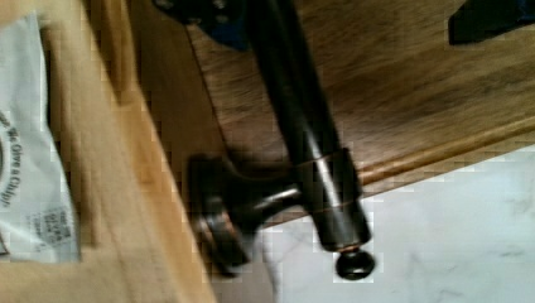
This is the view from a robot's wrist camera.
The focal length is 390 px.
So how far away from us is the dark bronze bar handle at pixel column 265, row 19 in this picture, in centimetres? around 13.8cm
